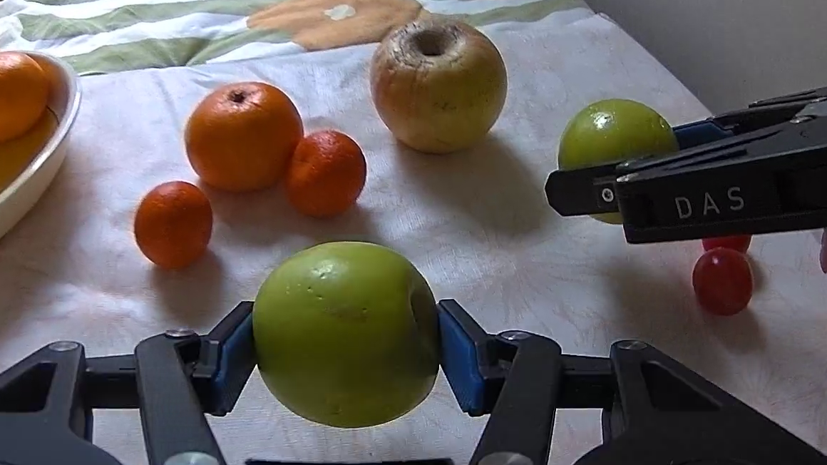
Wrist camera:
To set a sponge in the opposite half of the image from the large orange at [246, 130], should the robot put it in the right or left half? right
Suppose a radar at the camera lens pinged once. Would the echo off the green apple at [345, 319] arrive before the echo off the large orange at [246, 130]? yes
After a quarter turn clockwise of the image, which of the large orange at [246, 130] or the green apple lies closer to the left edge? the green apple
